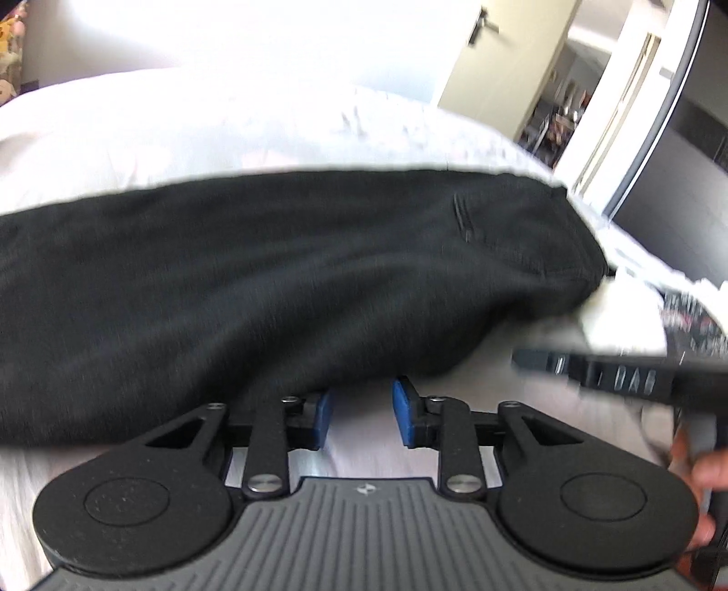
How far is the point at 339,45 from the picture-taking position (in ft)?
4.568

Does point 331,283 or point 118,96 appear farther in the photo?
point 118,96

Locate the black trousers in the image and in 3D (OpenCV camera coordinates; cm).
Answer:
[273, 273], at (-5.4, -1.9, 19.4)

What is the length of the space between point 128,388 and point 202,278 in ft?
0.263

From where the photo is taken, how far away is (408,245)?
24.4 centimetres

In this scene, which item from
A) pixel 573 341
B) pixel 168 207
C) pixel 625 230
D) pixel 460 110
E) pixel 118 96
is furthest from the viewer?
pixel 460 110

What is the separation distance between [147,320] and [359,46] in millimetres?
1871

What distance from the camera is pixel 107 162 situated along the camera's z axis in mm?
276

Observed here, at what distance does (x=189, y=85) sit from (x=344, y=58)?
4.086 feet

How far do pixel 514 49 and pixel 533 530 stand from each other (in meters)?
2.368

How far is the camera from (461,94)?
5.570 feet

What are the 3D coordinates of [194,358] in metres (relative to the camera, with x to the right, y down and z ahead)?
(-0.082, 0.025, 0.147)

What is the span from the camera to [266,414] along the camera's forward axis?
0.301 ft

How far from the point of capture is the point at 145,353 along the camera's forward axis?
143 millimetres

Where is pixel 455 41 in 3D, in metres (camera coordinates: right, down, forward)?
(0.506, -1.502, 1.458)

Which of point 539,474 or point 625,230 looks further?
point 625,230

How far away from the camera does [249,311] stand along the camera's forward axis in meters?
0.162

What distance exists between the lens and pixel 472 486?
0.060 meters

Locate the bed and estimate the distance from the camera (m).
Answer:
(137, 137), 0.331 m
